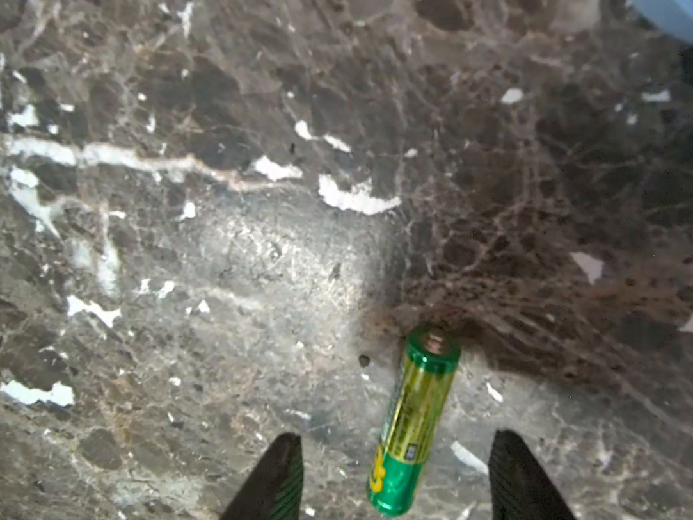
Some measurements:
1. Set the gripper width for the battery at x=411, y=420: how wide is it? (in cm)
roughly 1.2 centimetres
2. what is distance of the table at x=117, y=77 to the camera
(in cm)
roughly 11.3 centimetres
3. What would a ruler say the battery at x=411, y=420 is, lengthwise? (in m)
roughly 0.050 metres
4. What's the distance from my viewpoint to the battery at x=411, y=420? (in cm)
roughly 10.8 centimetres
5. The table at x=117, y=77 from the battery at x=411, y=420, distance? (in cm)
roughly 11.2 centimetres
